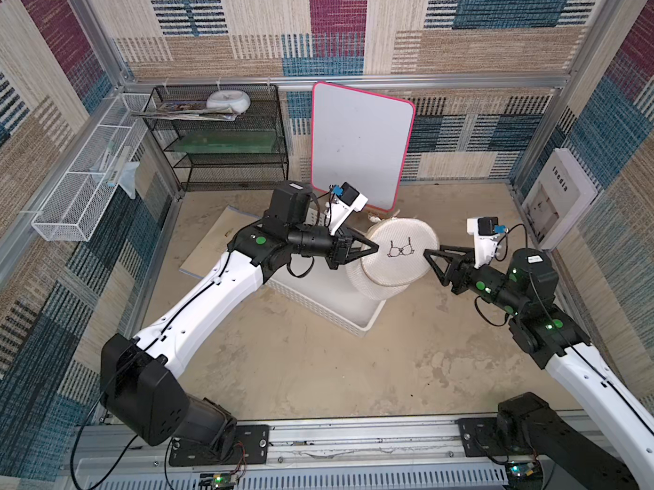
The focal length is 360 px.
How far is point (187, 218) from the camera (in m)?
1.14
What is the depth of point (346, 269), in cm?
76.9
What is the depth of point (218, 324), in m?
0.50
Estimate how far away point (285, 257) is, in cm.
58.0
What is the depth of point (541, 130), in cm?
107.8
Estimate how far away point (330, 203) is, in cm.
63.9
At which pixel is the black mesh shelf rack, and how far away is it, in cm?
(215, 141), 101.4 cm
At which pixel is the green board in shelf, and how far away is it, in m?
(190, 142), 1.005 m
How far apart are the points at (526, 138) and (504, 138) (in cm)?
6.8
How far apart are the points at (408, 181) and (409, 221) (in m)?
0.61
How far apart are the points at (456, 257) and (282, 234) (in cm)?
31.5
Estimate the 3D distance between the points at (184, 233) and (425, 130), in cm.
82.0
